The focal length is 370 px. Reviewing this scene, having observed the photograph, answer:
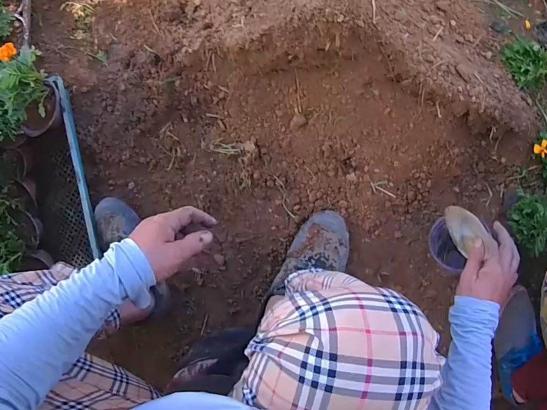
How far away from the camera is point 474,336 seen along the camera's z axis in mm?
386

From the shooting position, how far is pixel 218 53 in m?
0.525

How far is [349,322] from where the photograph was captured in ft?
0.722

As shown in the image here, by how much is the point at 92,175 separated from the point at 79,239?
0.428 ft

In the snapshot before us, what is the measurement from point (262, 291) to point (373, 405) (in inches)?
18.26

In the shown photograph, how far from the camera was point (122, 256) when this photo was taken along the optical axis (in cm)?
33.3

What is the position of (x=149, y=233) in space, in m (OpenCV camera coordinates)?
(-0.126, 0.029, 0.359)

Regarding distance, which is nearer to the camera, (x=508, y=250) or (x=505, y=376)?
(x=508, y=250)

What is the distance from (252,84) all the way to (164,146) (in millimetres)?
193

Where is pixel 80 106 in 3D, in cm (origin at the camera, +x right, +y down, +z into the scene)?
(-38.2, -20.6, 64.7)

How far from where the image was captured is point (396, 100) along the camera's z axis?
20.93 inches

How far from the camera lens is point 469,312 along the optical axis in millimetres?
397

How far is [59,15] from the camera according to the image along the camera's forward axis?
61.4cm

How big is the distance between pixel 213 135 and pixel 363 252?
1.073 ft

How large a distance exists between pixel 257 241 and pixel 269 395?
0.408 m

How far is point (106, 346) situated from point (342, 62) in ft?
2.319

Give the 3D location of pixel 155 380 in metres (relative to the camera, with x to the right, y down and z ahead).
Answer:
(-0.247, 0.386, 0.708)

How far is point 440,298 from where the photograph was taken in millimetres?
619

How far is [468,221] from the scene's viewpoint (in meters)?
0.454
